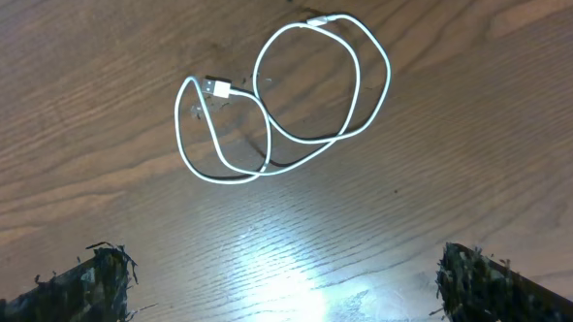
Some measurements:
**Where along the depth axis is the spot at pixel [376, 59], counting from the camera?
A: 39.4 cm B: 79.3 cm C: 27.8 cm D: 55.9 cm**
C

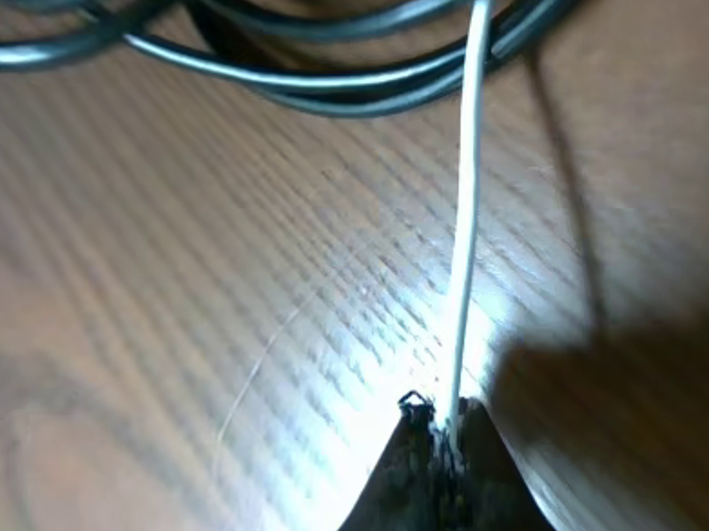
**Where along the depth axis is the spot at pixel [305, 122], counting from the camera?
A: 20.7 cm B: 12.6 cm**
B

